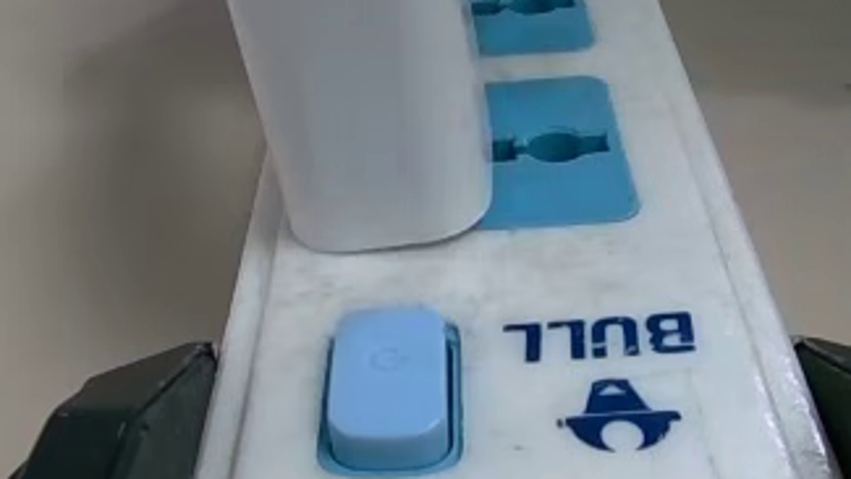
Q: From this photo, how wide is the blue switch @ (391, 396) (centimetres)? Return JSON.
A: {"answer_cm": 1.1}
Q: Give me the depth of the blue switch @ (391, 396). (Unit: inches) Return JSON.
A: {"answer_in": 3.5}
